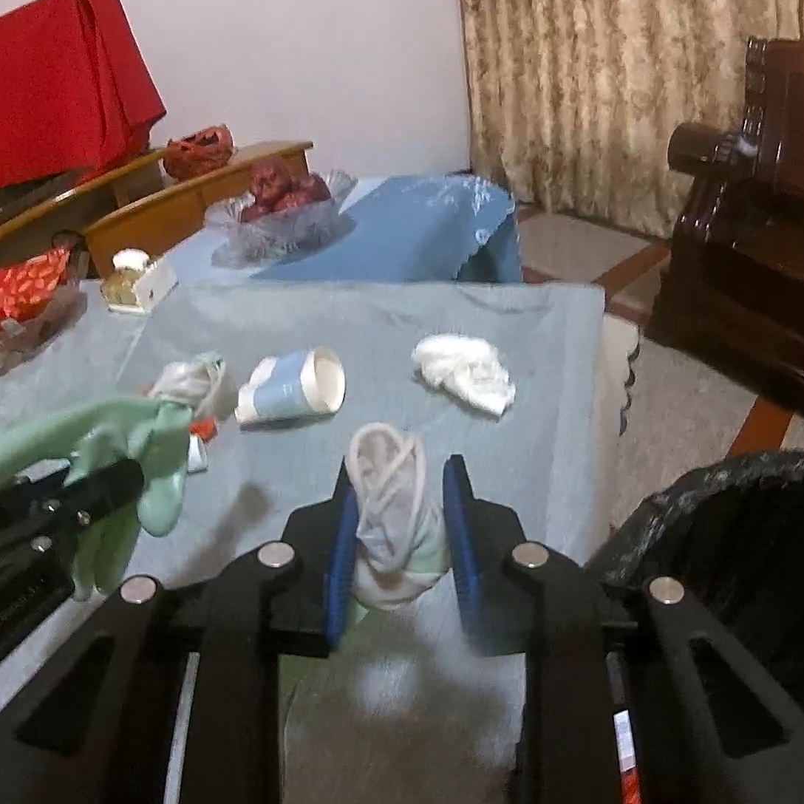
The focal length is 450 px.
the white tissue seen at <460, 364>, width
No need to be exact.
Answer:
~0.05 m
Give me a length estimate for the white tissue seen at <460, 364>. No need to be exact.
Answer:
~0.09 m
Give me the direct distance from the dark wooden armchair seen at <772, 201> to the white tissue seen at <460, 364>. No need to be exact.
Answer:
~1.48 m
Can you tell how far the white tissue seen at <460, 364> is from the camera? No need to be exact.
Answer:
~0.35 m
